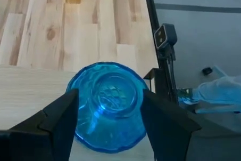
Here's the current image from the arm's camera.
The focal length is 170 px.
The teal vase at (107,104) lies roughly 6 millimetres from the fingertips.
